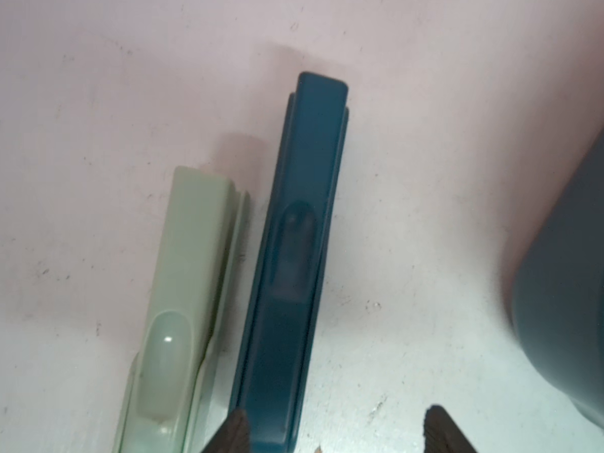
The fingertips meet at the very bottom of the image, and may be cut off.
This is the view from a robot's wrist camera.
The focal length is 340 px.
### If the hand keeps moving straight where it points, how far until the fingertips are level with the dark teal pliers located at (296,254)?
Around 2.0 inches.

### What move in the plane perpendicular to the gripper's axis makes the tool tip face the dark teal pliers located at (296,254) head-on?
0.5 inches to the left / 1.0 inches up.

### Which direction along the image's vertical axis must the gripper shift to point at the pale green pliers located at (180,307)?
Up.

